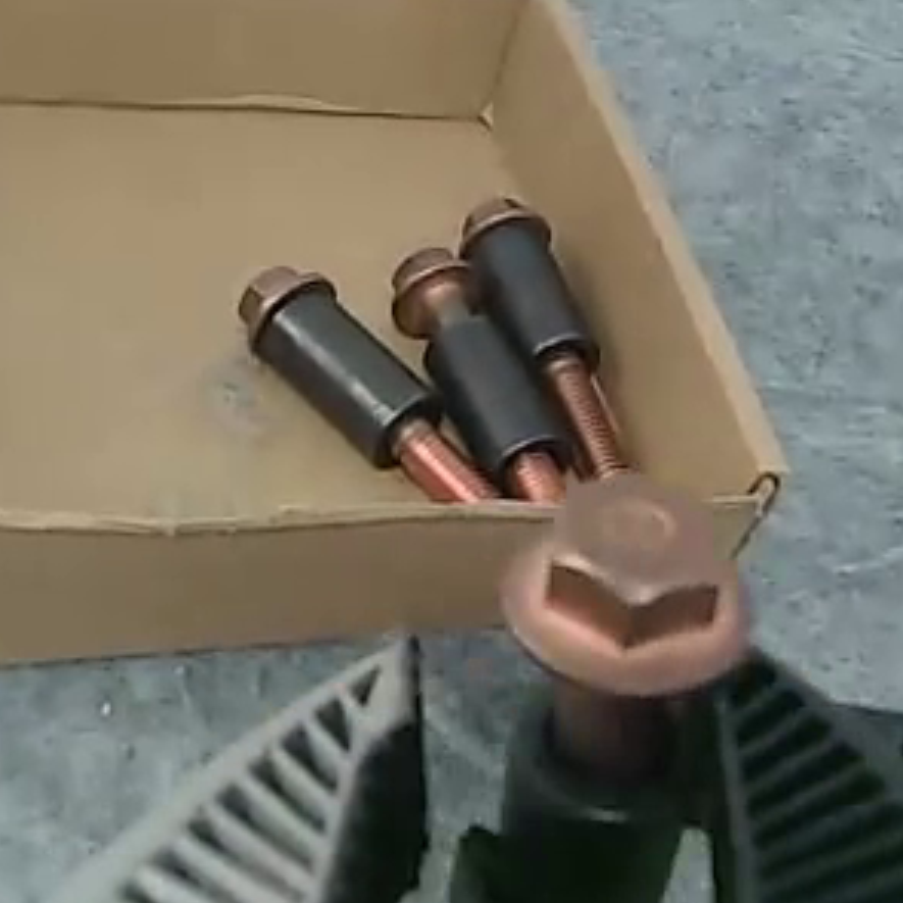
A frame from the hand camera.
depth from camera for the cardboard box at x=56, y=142 Maybe 30.1 centimetres.
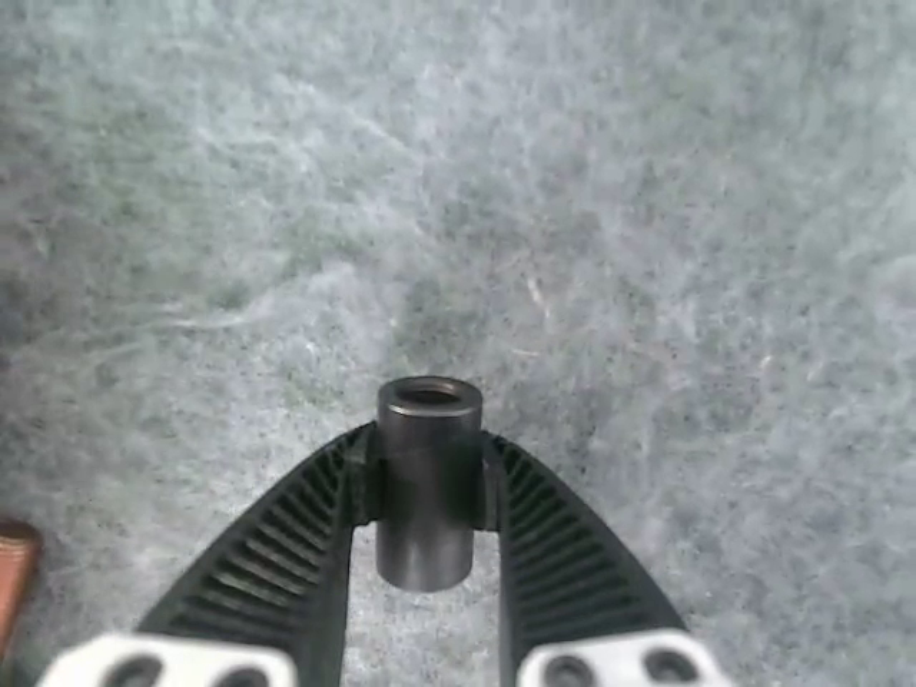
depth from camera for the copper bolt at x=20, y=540 Maybe 13.3 centimetres.
